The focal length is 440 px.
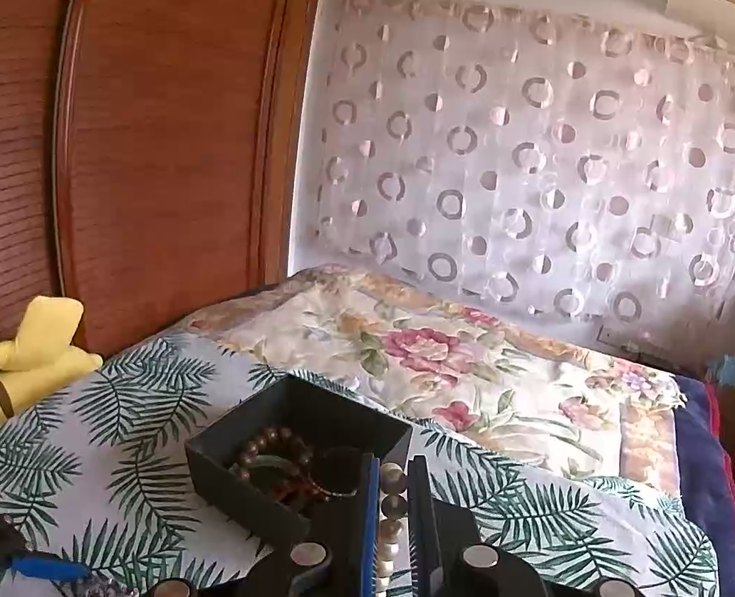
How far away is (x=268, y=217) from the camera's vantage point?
1.473m

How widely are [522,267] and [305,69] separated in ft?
5.118

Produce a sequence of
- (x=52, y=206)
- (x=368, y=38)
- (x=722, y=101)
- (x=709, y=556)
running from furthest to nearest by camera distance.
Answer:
(x=368, y=38)
(x=722, y=101)
(x=52, y=206)
(x=709, y=556)

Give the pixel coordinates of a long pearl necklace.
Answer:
[389,565]

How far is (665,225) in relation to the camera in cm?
163.6

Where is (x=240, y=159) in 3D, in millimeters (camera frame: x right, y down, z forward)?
(-398, -445, 1294)

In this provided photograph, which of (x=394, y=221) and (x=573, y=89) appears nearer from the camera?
(x=573, y=89)

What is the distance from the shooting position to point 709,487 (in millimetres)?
696

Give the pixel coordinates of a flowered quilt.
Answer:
(431, 351)

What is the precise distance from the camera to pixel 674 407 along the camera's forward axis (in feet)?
3.284

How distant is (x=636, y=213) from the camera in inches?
66.97

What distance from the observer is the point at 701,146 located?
145.5 centimetres

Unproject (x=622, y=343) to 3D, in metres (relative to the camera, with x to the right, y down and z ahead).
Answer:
(1.224, 0.184, 1.857)

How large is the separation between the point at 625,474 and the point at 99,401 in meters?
0.934

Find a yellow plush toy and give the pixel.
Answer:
[11, 373]

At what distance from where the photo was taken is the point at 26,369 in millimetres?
568

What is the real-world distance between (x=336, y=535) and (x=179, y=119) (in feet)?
3.916

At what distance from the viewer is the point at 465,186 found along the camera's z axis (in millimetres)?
2043

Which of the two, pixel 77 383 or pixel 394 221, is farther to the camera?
pixel 394 221

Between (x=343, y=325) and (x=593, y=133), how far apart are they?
4.691 feet
